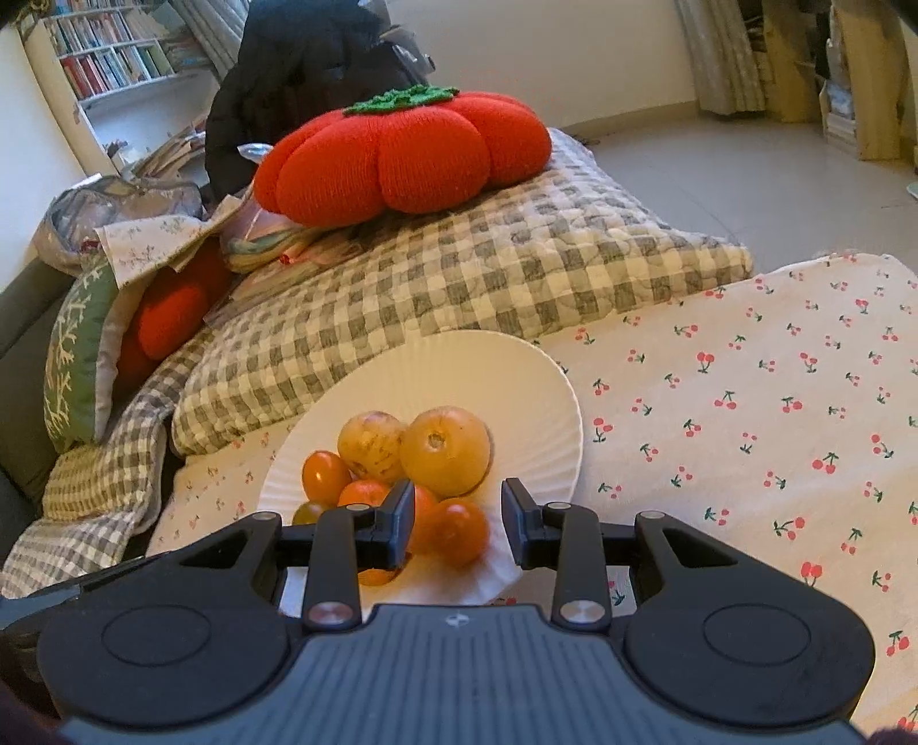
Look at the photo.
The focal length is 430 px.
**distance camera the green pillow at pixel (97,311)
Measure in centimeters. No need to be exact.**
about 43 centimeters

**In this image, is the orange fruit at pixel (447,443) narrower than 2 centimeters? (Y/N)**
N

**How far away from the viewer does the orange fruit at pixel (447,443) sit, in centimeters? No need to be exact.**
about 22 centimeters

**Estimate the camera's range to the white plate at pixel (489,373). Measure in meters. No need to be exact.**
about 0.27 meters

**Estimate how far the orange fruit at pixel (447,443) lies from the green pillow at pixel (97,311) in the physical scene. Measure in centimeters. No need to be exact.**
about 55 centimeters

